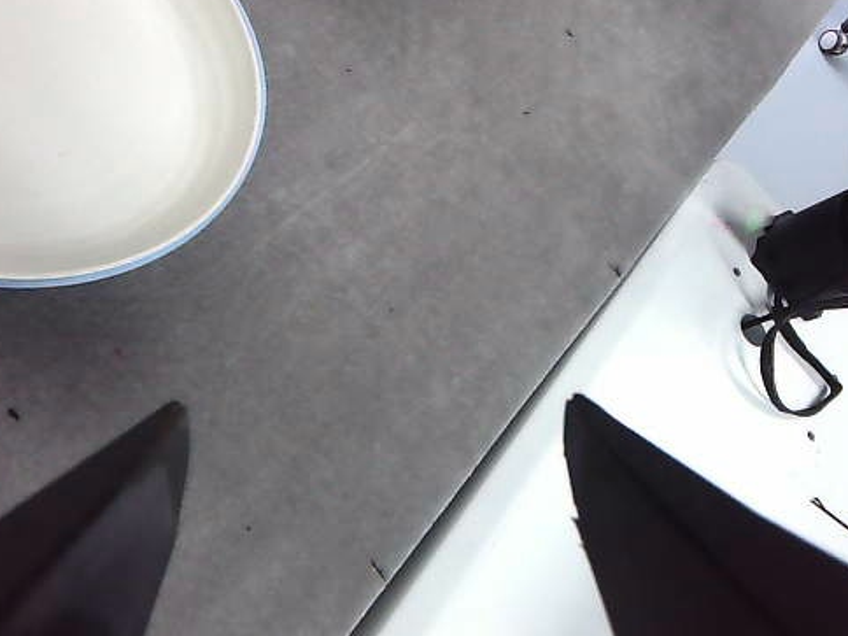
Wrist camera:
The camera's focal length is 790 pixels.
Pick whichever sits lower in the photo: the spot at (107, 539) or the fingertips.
The spot at (107, 539)
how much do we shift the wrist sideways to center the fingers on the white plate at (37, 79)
Left 5.6 inches
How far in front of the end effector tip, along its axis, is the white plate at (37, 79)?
8.9 inches
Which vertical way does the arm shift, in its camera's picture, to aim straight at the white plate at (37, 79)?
Up
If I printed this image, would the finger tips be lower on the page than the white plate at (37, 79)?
Yes
